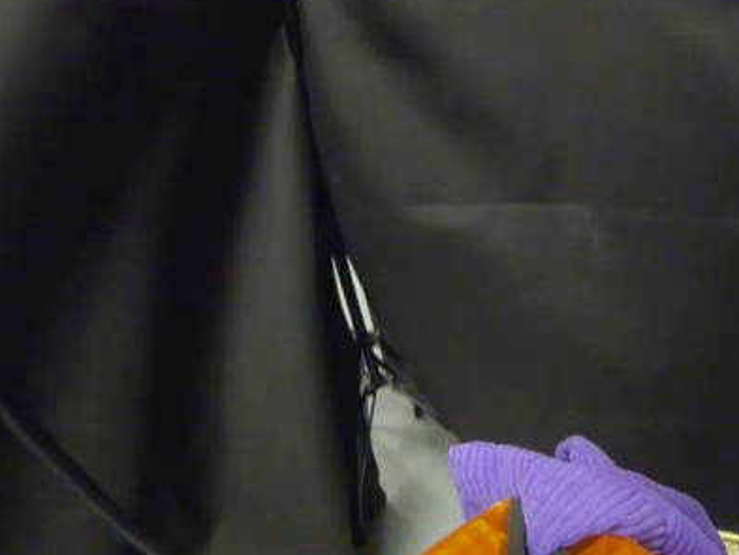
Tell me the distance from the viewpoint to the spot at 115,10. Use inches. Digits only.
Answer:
17.8
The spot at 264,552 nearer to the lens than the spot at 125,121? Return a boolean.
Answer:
False
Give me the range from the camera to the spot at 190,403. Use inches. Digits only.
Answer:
25.5
